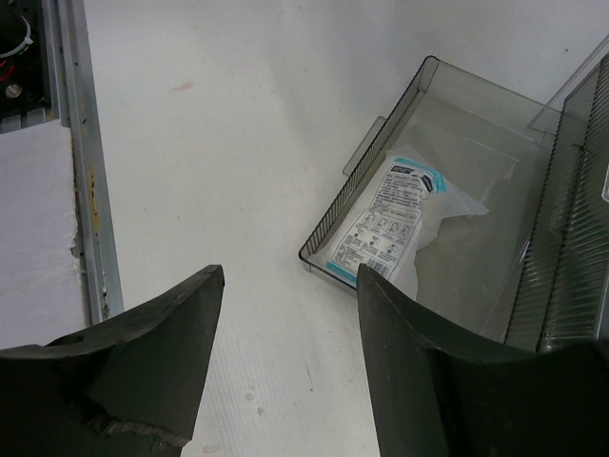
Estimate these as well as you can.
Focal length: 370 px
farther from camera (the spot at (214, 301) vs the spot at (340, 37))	spot at (340, 37)
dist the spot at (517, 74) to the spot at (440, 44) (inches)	4
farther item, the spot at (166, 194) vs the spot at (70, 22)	spot at (70, 22)
